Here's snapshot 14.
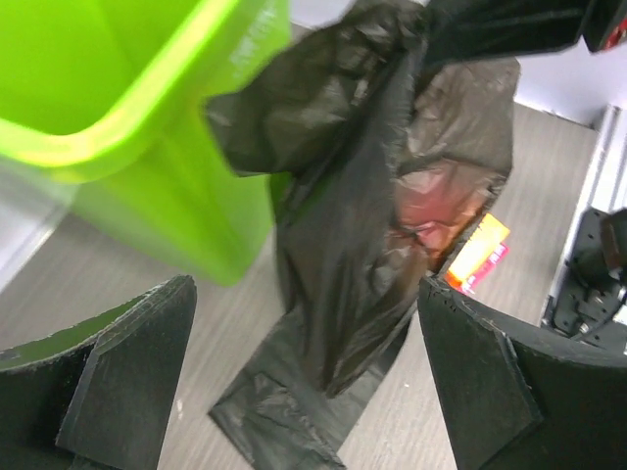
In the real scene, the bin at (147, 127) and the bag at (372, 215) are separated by 5.1 inches, point to point.
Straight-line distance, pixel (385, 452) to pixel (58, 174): 18.0 inches.
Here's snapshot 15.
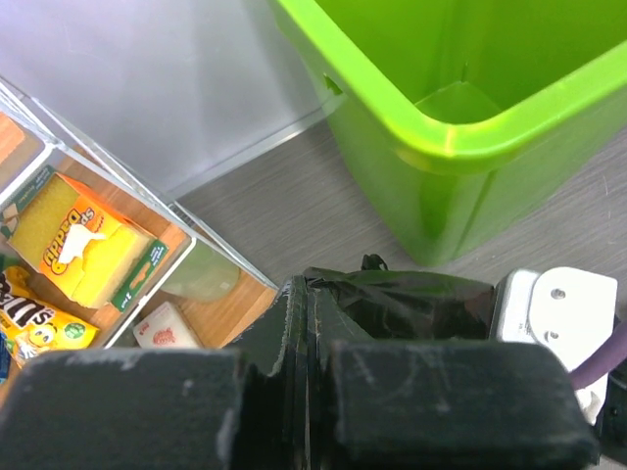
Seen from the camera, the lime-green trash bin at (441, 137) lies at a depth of 7.1 inches.
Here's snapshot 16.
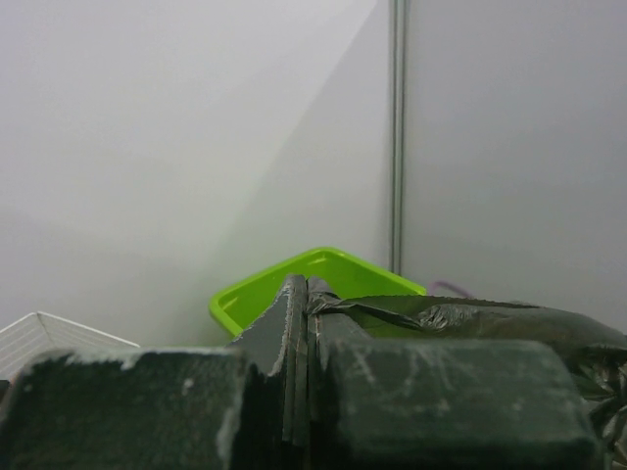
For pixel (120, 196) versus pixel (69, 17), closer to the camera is pixel (69, 17).
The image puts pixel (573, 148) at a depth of 27.3 inches.
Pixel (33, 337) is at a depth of 20.5 inches.
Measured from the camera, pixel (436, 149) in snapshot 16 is 36.2 inches away.
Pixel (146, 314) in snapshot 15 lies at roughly 23.3 inches from the camera.
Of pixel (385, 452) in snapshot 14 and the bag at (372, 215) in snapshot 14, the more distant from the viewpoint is pixel (385, 452) in snapshot 14.
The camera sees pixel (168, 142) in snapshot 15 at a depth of 23.6 inches.
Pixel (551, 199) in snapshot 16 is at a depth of 29.6 inches.
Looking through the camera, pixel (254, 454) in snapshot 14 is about 18.3 inches away.
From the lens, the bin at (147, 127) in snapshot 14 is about 8.0 inches away.
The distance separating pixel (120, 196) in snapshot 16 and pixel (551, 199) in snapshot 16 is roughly 31.4 inches.
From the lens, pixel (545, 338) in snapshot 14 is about 3.4 inches away.
